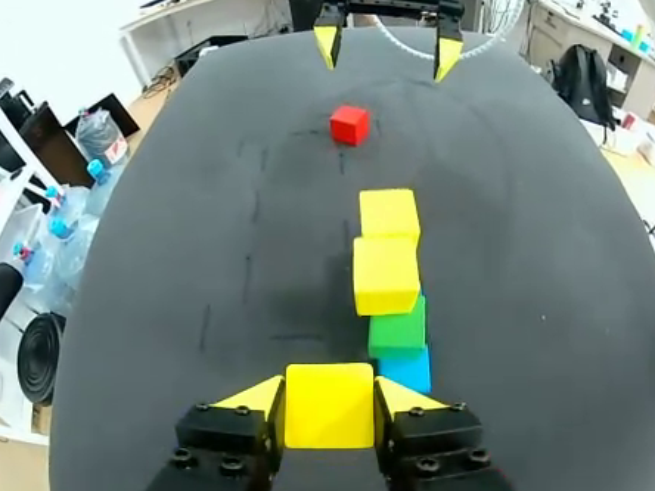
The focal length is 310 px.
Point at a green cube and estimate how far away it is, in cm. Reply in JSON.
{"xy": [397, 336], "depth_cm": 15.7}
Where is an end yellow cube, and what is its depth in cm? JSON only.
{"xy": [388, 211], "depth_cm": 16.0}
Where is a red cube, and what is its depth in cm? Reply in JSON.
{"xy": [351, 120], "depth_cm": 29.8}
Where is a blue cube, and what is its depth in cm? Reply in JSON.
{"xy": [410, 373], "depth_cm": 17.2}
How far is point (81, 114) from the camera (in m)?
1.294
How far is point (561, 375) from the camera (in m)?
0.182
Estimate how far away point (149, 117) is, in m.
1.879
